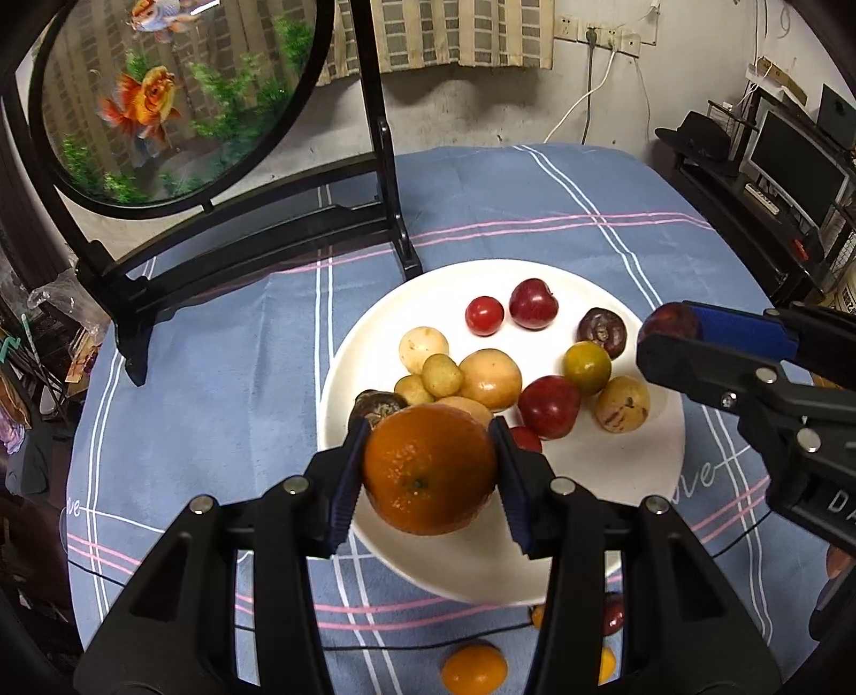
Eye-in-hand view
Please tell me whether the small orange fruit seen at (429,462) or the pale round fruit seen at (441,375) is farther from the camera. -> The pale round fruit is further.
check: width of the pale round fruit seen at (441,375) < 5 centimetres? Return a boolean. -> true
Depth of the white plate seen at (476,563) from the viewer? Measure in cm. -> The camera is 16.3 centimetres from the white plate seen at (476,563).
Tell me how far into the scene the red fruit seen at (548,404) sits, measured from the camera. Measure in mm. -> The depth is 190 millimetres.
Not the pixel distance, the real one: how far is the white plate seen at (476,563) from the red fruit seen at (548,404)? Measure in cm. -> That's roughly 10.8 centimetres.
